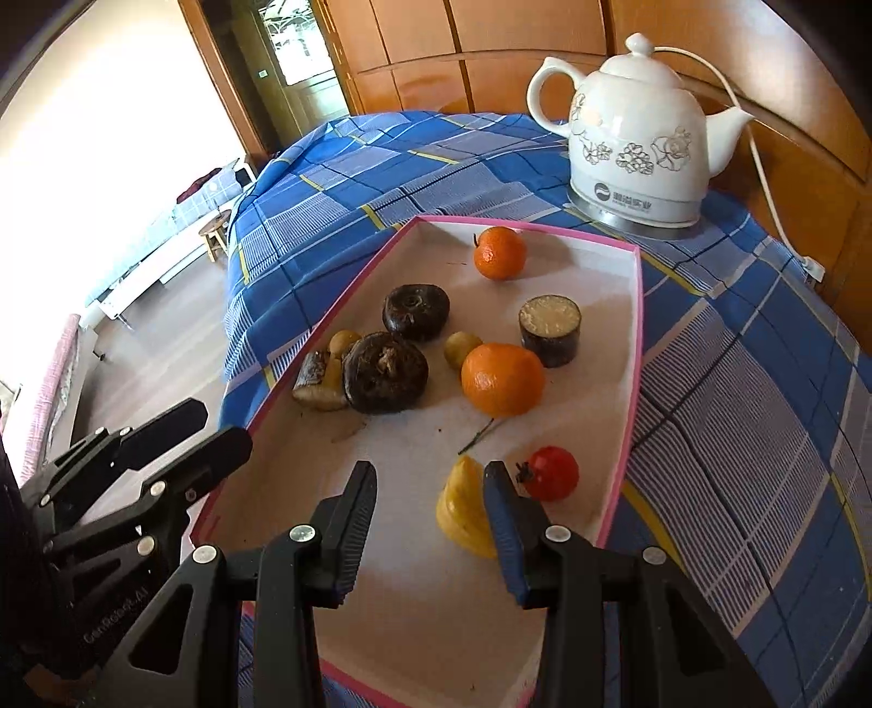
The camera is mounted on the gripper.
Would moving the dark brown wrinkled fruit @ <386, 372> leftward in the camera view bring it horizontally closer to the kettle?

no

Is pulling the kettle to the right in the photo a way to move it away from the dark brown wrinkled fruit @ <386, 372>?

yes

Does a band rising from the image's bottom edge touch the kettle before it touches the dark brown wrinkled fruit @ <386, 372>?

no

Suppose two copies of the blue checked cloth @ <707, 453> slid sideways at the same speed in opposite directions. Which way, right or left, is the one that exits the photo last going?

left

